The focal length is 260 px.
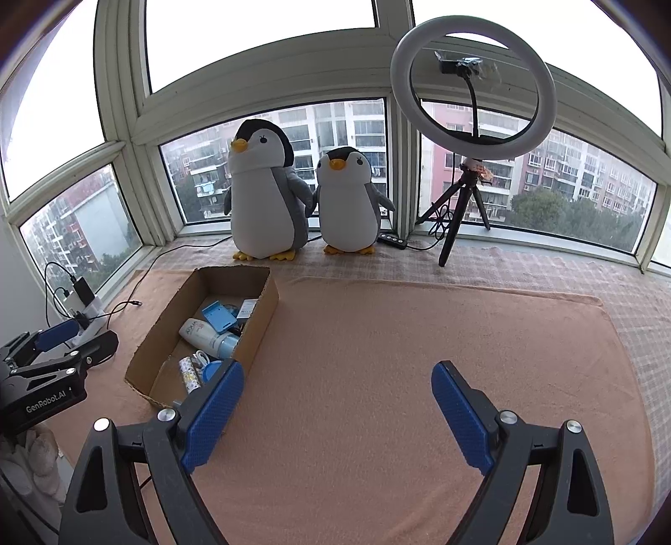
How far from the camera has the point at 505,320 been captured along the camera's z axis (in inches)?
13.99

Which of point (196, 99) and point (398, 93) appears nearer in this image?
point (398, 93)

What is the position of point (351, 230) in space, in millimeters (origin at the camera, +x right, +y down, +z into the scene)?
(29, -116, 490)

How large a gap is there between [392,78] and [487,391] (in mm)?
459

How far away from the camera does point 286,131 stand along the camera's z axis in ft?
1.60

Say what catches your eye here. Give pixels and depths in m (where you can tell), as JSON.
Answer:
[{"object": "small penguin", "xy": [346, 210], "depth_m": 0.468}, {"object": "cardboard box", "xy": [262, 319], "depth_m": 0.372}, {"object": "ring light", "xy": [401, 90]}, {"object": "large penguin", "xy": [262, 210], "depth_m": 0.480}, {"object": "peach mat", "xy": [399, 336], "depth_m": 0.363}]

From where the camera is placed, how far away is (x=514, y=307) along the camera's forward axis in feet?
1.22

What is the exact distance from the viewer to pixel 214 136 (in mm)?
520

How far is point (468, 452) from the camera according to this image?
6.6 cm

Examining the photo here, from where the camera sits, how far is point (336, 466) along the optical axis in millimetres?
234

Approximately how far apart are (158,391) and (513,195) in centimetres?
80.7

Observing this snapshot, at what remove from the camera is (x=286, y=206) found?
487 millimetres

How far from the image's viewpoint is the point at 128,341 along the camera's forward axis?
1.289 feet

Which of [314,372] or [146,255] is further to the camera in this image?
[146,255]

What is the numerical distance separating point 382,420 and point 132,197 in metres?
0.83

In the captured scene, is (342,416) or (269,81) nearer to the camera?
(342,416)

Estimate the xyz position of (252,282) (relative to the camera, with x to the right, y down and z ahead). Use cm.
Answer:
(-14.6, -1.5, 43.2)

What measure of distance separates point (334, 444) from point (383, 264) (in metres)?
0.34
